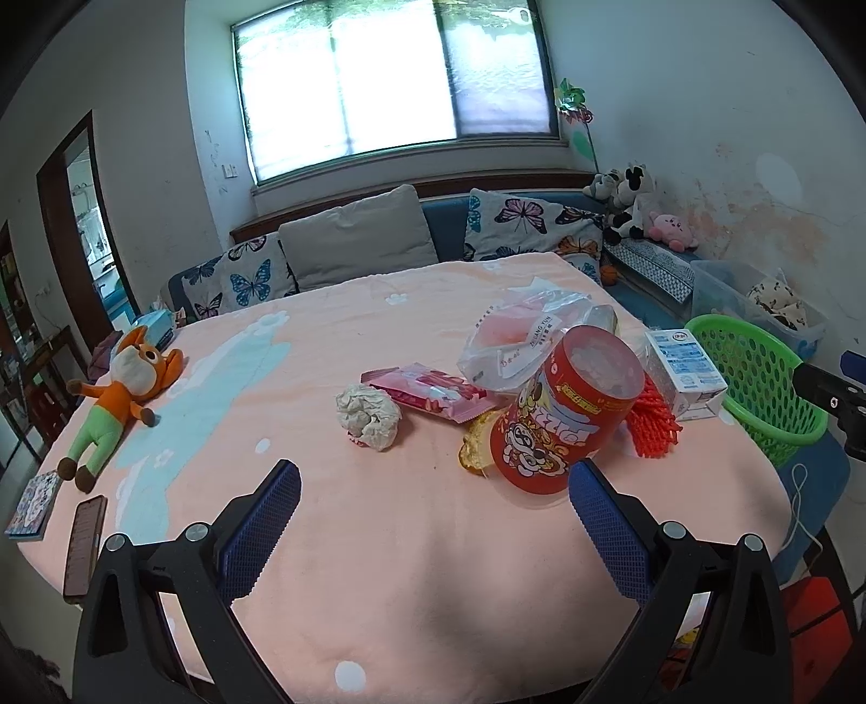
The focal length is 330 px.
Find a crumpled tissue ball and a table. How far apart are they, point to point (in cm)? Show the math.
Crumpled tissue ball: at (368, 415), depth ≈ 28.7 cm
Table: at (379, 542), depth ≈ 21.7 cm
Offset across the image ≈ 8.7 cm
Depth offset = 28.7 - 21.7 = 7.0 cm
Total distance = sqrt(offset across the image^2 + depth offset^2) = sqrt(8.7^2 + 7.0^2) = 11.2 cm
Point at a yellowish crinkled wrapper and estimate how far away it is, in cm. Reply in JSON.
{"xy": [475, 447], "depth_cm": 26.3}
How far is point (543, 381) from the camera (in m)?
0.180
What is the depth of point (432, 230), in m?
1.290
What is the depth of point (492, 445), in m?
0.237
